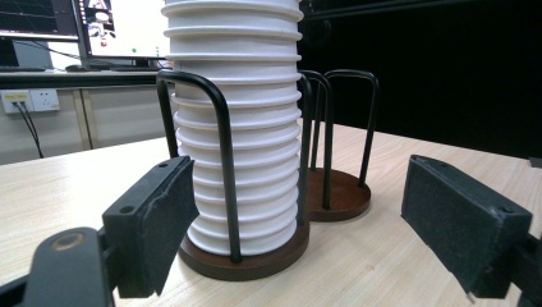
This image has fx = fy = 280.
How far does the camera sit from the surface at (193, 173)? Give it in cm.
Approx. 17.9 cm

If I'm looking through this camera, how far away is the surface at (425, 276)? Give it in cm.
Approx. 18.7 cm

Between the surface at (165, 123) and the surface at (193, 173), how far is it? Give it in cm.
Approx. 4.2 cm

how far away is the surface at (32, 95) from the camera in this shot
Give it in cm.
Approx. 109.3 cm

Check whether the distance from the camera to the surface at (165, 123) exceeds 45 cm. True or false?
False

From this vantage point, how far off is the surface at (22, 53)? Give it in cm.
Approx. 136.3 cm

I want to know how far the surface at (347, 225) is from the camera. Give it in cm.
Approx. 24.6 cm

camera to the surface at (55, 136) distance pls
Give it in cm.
Approx. 118.6 cm

